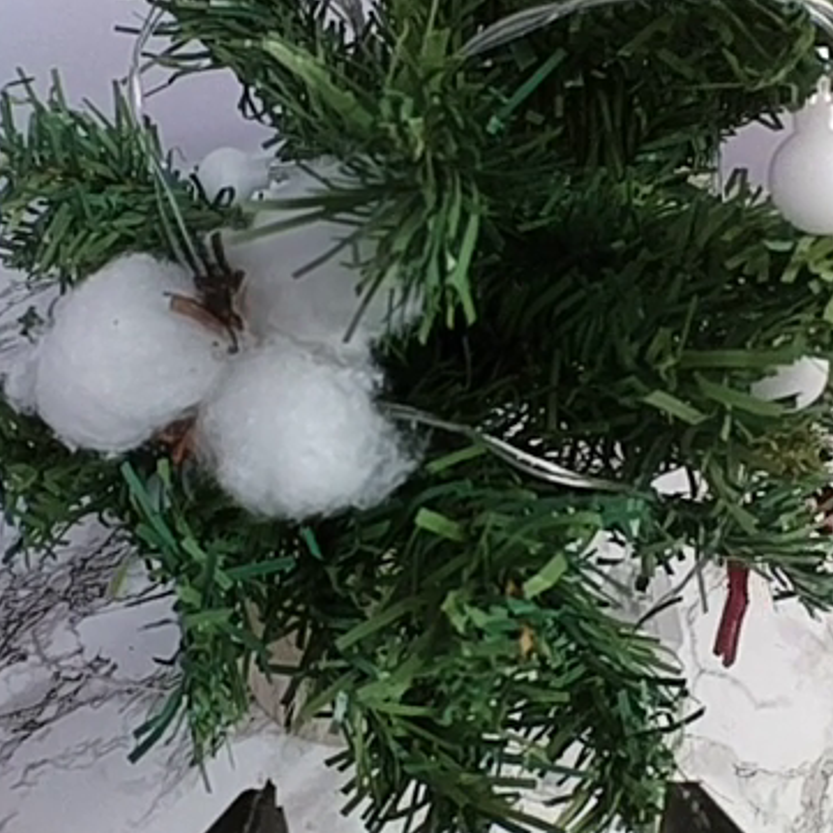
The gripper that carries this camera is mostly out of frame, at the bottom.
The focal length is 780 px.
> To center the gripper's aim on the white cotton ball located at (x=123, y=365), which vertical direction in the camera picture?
Up
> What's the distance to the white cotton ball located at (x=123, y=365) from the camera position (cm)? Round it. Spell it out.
Ten centimetres
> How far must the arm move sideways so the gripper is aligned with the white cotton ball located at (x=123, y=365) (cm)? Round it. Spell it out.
Left five centimetres
